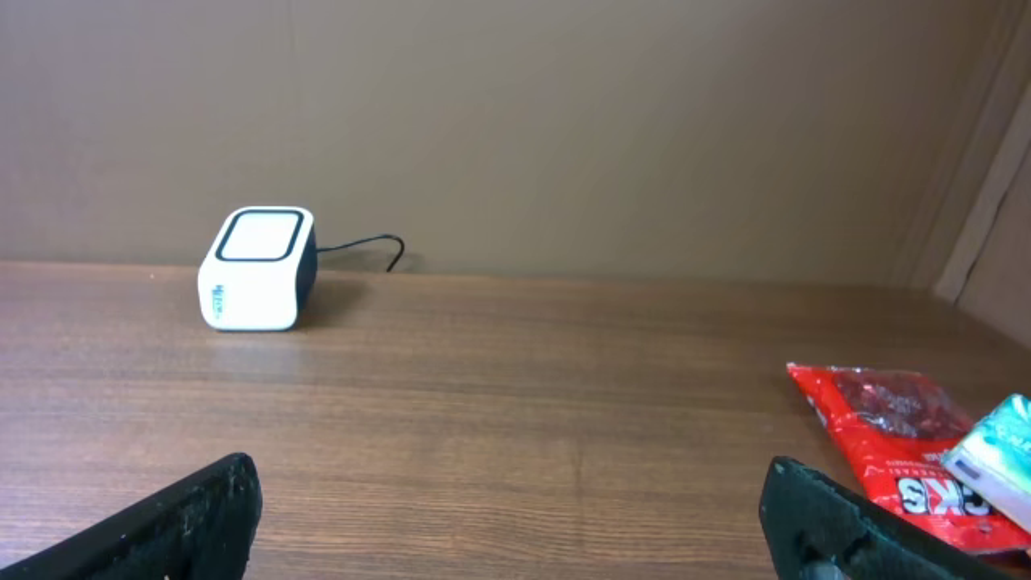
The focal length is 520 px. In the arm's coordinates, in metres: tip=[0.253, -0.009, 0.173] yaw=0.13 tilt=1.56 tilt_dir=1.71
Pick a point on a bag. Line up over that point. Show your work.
Bag: pixel (893, 421)
Going straight down, the gripper lands: below the picture
Gap right in the picture ≈ 0.274 m
Gap up in the picture ≈ 0.222 m
Picture right, in the arm's axes = (cos(yaw), sin(yaw)) = (cos(0.13), sin(0.13)) = (0.992, 0.130)
Picture up, in the arm's axes = (-sin(yaw), cos(yaw)) = (-0.130, 0.992)
Move = gap right × picture right + gap up × picture up = 0.274 × (0.992, 0.130) + 0.222 × (-0.130, 0.992) = (0.243, 0.256) m
Goal = tip + move = (0.253, -0.009) + (0.243, 0.256) = (0.496, 0.247) m
Distance to move = √(0.243² + 0.256²) = 0.353 m
Lined up to begin with (within 0.02 m)? 0.353 ≥ 0.02, so no
